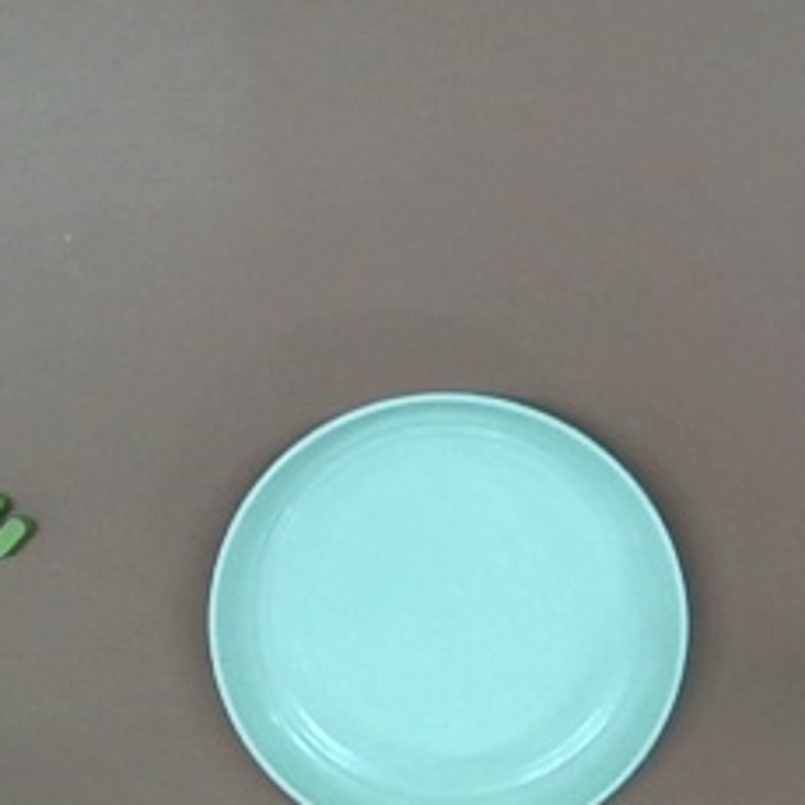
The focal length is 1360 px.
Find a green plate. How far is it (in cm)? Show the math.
Pixel: (449, 624)
Edge pixels: (208, 624), (691, 624)
Span in the image = 691 - 208 = 483 px
Real span ≈ 20.1 cm
Distance from the camera = focal length * real span / span in the image = 1360 * 20.1 / 483 = 56.6 cm
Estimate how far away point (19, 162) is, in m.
0.562
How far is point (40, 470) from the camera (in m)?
0.583
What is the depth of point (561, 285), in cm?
56.2
